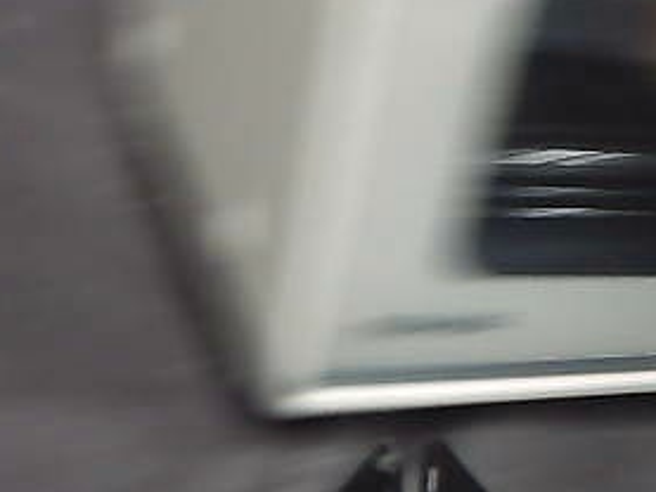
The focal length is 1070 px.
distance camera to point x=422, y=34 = 245 millimeters
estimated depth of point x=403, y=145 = 261 millimeters
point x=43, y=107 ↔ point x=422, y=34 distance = 275 millimeters
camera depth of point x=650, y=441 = 366 millimeters
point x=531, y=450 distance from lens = 350 millimeters
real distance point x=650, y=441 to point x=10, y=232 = 237 millimeters
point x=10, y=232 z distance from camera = 396 millimeters
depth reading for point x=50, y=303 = 367 millimeters
